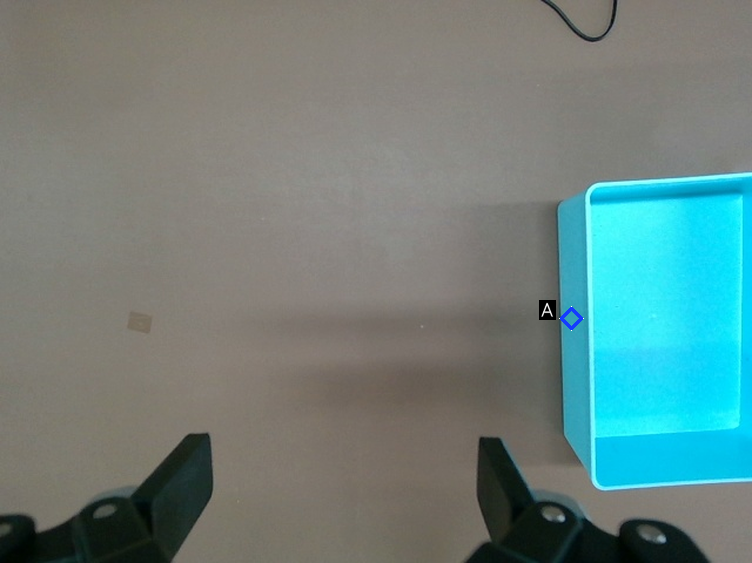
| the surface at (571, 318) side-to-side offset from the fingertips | right: 23.2 cm |
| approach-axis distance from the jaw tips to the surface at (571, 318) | 34.7 cm |
